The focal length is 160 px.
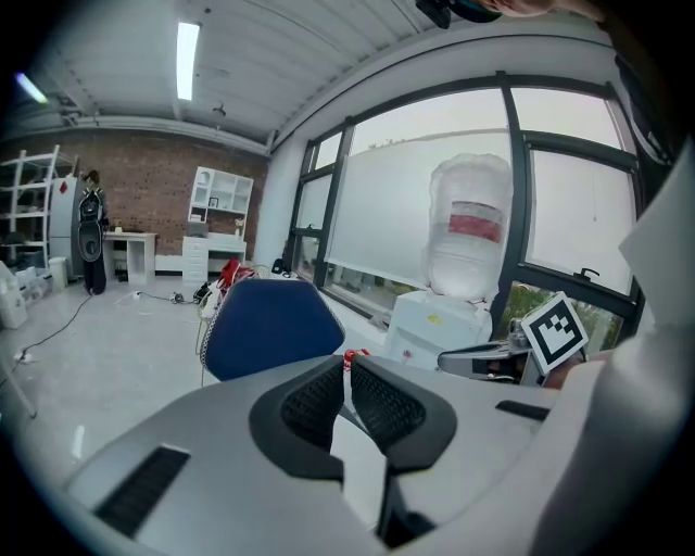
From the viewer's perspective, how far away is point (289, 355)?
19.70 inches

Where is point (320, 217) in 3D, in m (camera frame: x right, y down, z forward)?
(-0.346, -0.762, 2.099)

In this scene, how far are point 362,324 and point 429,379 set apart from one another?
4.361 ft

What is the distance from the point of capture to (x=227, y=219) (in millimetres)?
2625

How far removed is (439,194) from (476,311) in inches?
16.32

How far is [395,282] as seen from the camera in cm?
142.7

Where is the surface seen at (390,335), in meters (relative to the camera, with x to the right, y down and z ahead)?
(0.154, 0.213, 0.554)

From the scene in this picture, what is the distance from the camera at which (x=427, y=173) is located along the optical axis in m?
1.137

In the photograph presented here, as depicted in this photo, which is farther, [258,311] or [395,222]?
[395,222]

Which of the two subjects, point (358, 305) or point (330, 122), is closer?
point (358, 305)

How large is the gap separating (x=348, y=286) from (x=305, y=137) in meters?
2.560

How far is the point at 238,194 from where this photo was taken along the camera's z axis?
100.41 inches

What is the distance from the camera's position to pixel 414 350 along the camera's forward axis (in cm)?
50.8

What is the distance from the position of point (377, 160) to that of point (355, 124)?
0.820 m

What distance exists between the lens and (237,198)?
101.09 inches

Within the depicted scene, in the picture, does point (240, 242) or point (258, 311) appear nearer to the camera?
point (258, 311)

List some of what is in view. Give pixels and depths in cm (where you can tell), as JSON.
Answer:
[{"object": "chair", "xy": [272, 327], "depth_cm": 46.9}, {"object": "water dispenser", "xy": [439, 327]}]

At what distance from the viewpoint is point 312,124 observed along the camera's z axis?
1.910m
